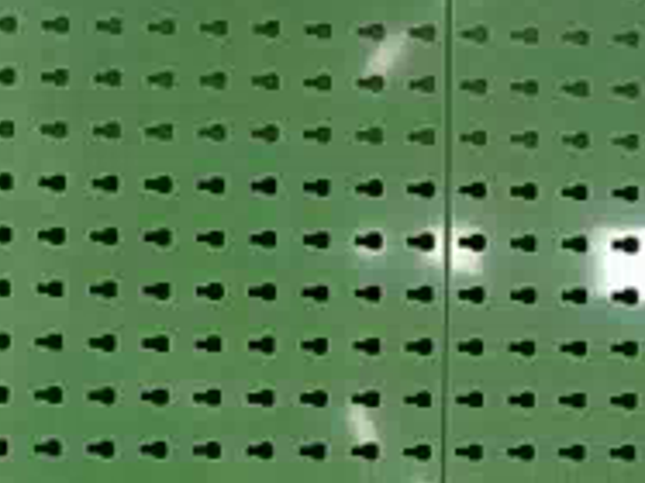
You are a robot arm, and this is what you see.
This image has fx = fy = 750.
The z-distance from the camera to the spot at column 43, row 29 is 66 centimetres.
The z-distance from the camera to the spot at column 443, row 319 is 73 centimetres.
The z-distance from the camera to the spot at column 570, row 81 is 75 centimetres.
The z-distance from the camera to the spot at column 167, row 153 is 69 centimetres.
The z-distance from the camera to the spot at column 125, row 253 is 68 centimetres.
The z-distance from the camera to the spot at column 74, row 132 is 67 centimetres.
